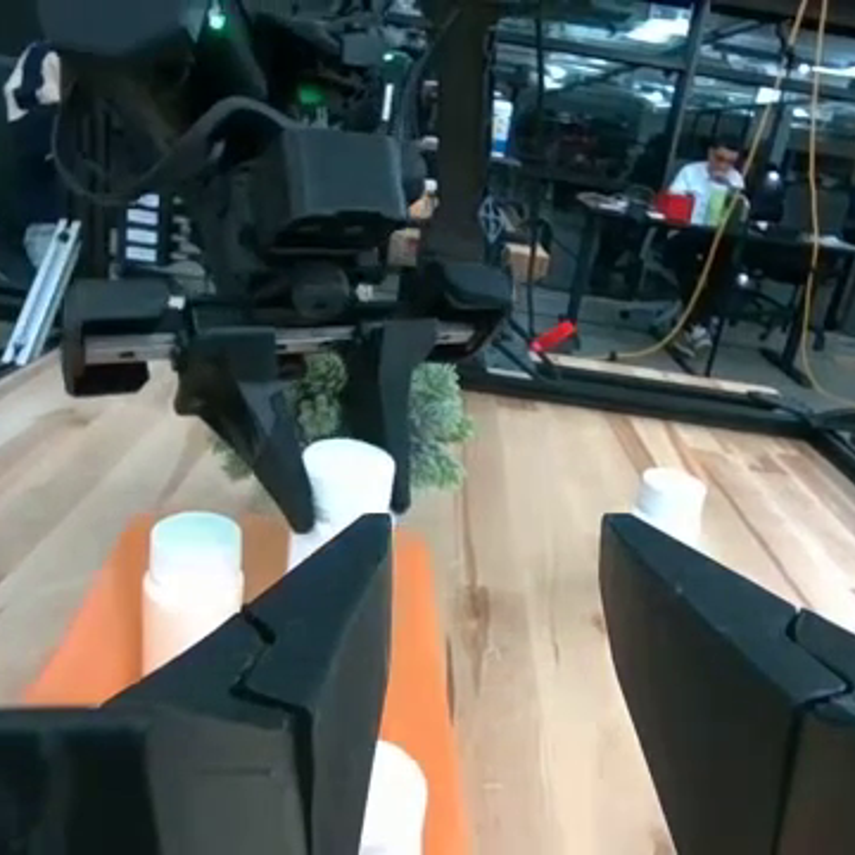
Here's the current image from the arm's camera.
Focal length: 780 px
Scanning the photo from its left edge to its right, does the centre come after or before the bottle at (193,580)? after
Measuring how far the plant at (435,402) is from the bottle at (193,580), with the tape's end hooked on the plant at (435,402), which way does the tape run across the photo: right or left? left
